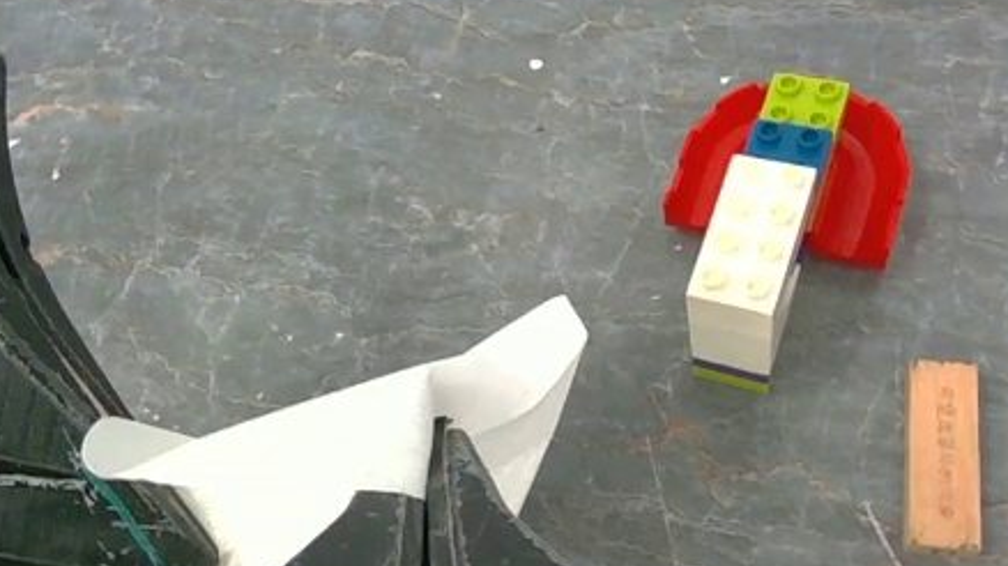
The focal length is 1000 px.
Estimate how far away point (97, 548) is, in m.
0.198
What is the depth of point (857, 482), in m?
0.394
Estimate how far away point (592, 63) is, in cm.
51.6
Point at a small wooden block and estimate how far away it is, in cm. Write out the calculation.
Location: (942, 396)
Opposite edges: (943, 362), (943, 551)
Size in pixels = 551 - 362 = 189 px
Physical size ≈ 7.4 cm
Distance = focal length · physical size / size in pixels = 1000 · 7.4 / 189 = 39.2 cm
